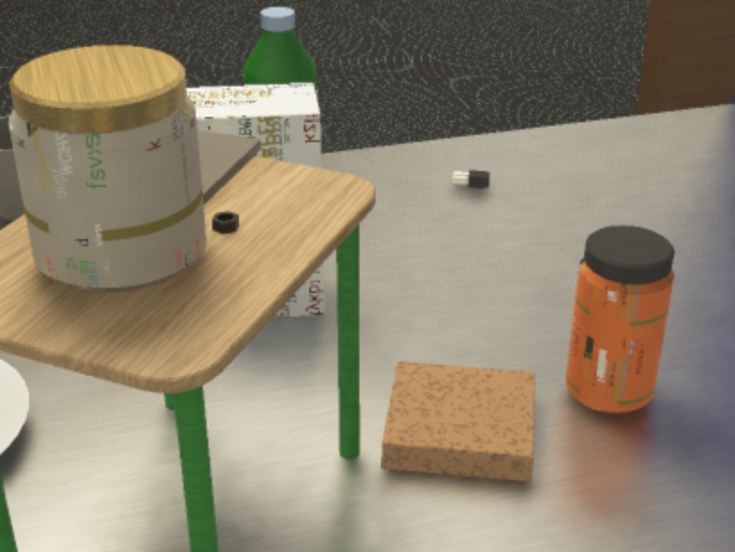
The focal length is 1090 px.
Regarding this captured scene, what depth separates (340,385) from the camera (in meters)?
0.687

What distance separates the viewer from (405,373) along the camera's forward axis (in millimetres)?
761

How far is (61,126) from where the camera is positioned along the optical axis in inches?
18.95

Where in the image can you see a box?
[460,421]

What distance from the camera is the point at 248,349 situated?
0.824m

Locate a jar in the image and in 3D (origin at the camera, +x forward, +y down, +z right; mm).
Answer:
[619, 319], at (712, 28, 165)

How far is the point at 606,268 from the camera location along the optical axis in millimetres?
702

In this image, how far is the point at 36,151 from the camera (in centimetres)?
48.9

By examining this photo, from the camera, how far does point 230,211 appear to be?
1.969 feet
